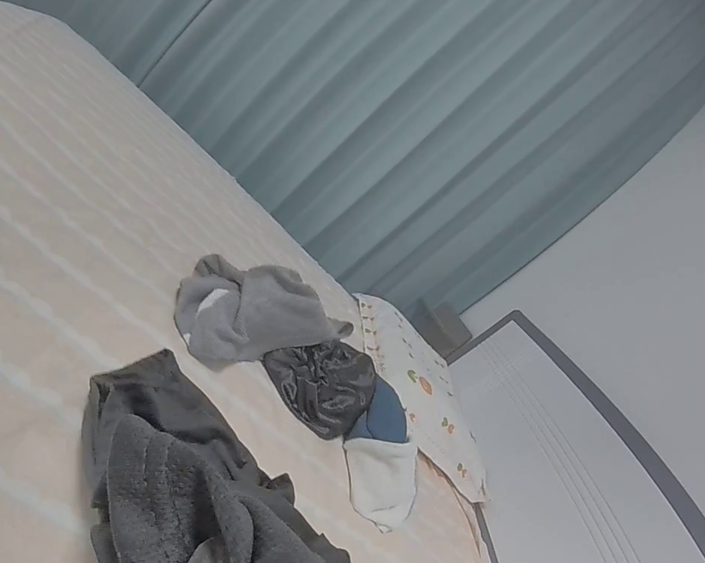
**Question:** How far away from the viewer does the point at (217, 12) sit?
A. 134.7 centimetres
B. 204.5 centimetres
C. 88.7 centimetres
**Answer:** A. 134.7 centimetres

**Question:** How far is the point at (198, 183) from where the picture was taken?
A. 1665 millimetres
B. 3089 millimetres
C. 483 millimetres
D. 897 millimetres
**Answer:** D. 897 millimetres

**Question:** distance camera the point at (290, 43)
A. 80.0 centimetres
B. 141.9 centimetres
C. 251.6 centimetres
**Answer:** B. 141.9 centimetres

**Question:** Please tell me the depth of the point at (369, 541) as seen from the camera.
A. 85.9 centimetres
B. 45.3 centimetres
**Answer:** B. 45.3 centimetres

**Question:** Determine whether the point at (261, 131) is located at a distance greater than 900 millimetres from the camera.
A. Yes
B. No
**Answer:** A. Yes

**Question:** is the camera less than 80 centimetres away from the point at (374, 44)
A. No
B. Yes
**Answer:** A. No

